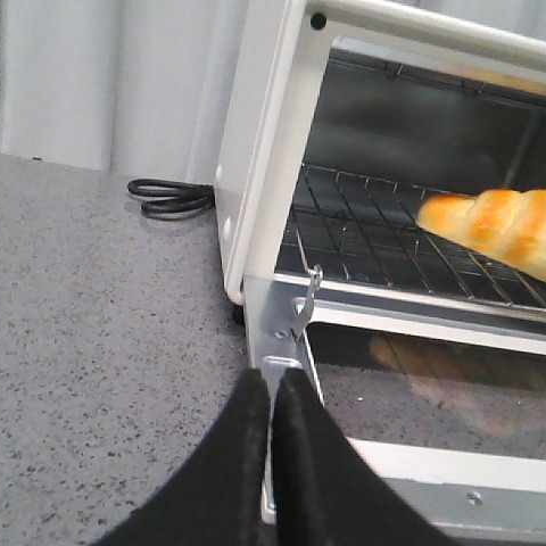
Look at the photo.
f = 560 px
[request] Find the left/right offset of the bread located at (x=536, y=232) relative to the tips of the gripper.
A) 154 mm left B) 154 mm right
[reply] B
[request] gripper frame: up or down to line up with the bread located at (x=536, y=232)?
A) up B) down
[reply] B
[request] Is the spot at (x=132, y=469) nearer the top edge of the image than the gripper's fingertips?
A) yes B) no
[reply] B
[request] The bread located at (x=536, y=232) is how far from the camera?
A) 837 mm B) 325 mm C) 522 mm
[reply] B
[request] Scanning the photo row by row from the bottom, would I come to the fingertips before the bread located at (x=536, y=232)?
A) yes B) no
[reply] A
